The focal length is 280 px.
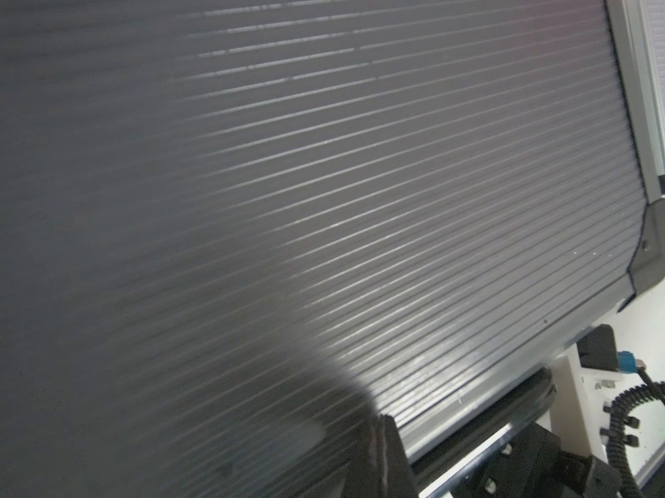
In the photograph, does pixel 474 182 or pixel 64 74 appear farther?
pixel 474 182

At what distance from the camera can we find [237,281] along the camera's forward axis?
0.263 feet

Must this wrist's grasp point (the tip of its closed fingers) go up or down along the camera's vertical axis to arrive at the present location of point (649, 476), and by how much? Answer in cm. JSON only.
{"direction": "down", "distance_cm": 16.1}

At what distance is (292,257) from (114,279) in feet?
0.14

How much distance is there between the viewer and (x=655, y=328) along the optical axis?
29.2 cm

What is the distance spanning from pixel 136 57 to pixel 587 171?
0.594ft

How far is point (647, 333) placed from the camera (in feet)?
0.94

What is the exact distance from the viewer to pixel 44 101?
0.216 ft

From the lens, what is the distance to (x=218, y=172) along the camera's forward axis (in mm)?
77

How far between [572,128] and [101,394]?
0.20 metres

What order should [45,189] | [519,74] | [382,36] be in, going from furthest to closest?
[519,74] → [382,36] → [45,189]

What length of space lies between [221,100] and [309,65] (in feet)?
0.09

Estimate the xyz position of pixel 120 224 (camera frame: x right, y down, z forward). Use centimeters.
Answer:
(-5.1, -0.5, 7.1)

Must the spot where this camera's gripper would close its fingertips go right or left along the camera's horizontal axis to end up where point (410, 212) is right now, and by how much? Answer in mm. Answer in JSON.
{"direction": "right", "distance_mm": 22}

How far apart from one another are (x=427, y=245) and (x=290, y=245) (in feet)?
0.17

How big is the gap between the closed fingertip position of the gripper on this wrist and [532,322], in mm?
89

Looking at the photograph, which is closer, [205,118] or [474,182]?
[205,118]

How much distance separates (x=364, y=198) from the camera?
9.2 cm

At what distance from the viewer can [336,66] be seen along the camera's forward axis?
87mm

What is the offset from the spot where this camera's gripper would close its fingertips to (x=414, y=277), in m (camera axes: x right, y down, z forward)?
(0.024, -0.042, 0.006)

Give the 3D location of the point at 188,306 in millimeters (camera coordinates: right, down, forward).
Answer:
(-38, 14, 77)

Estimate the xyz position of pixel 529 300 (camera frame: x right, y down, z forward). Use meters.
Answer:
(0.087, 0.021, 0.118)

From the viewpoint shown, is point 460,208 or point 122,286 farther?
point 460,208

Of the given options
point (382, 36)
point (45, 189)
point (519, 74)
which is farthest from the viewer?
point (519, 74)

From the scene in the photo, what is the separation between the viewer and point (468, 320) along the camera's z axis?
0.11 metres

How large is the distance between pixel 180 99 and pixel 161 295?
1.84 inches

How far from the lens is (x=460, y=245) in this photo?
0.347ft
